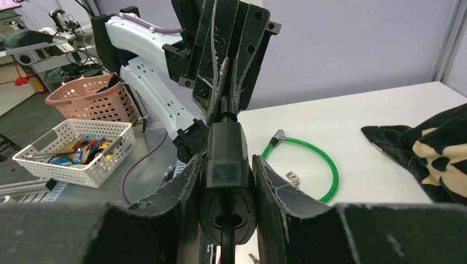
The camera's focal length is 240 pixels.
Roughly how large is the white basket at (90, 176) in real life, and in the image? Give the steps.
Physical size ≈ 30.5 cm
Edges: (24, 148), (126, 156)
Size in the image = √((126 − 24)² + (156 − 148)²) = 102 px
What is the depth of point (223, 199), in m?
0.11
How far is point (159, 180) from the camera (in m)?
0.64
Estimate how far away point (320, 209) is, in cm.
6.7
